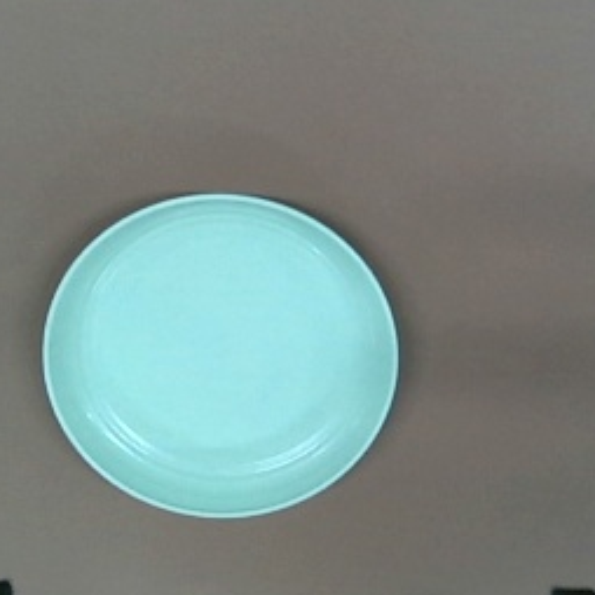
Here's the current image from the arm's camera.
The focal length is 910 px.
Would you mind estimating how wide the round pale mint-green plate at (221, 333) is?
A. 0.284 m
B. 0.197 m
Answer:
B.
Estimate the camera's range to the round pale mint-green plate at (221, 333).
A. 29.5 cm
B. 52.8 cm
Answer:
B.
